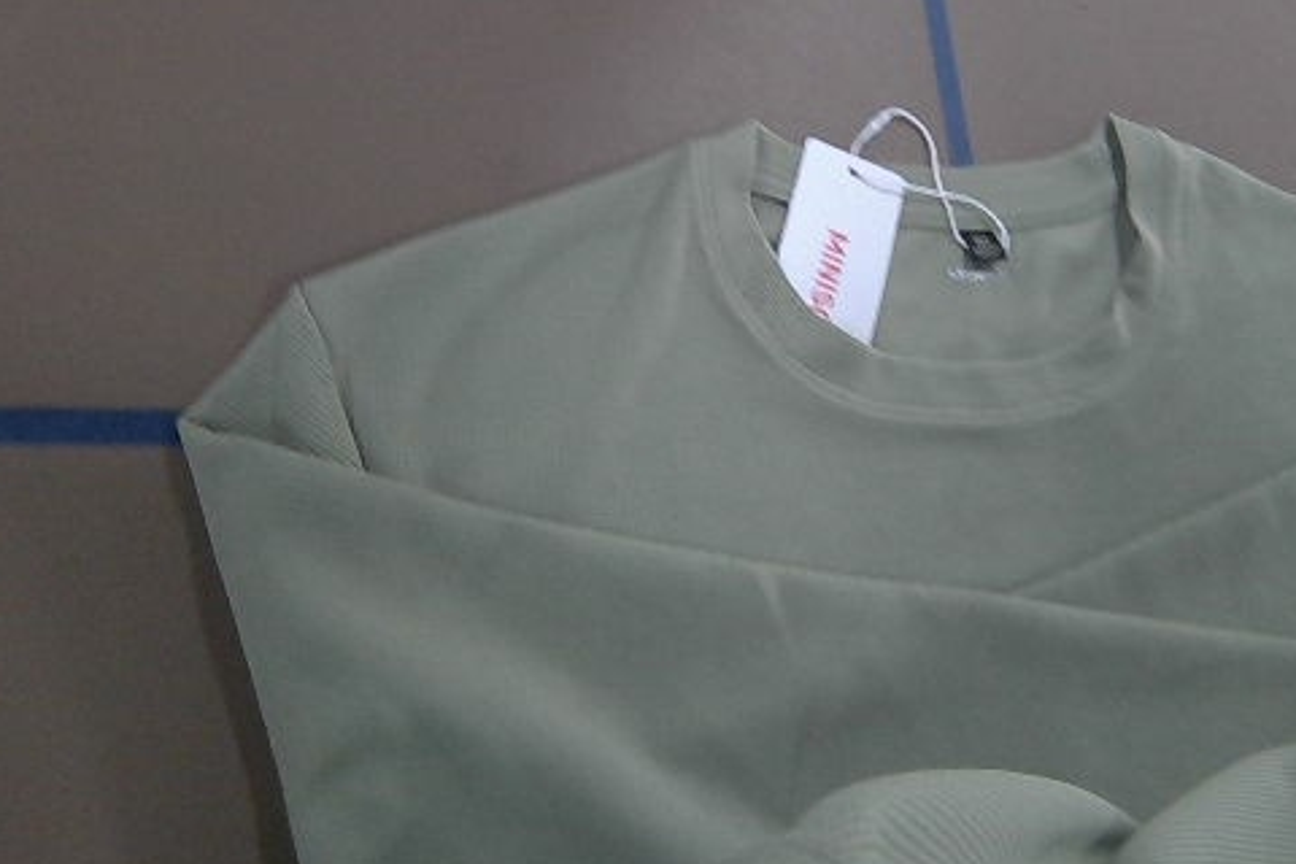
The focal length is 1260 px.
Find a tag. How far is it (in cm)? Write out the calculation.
Position in the image: (838, 233)
Endpoints: (783, 227), (891, 252)
Size in pixels = √((891 - 783)² + (252 - 227)²) = 111 px
Real size ≈ 4.1 cm
Distance = focal length × real size / size in pixels = 1260 × 4.1 / 111 = 46.5 cm
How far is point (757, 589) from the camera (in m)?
0.389
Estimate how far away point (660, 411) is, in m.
0.398
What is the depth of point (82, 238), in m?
0.360
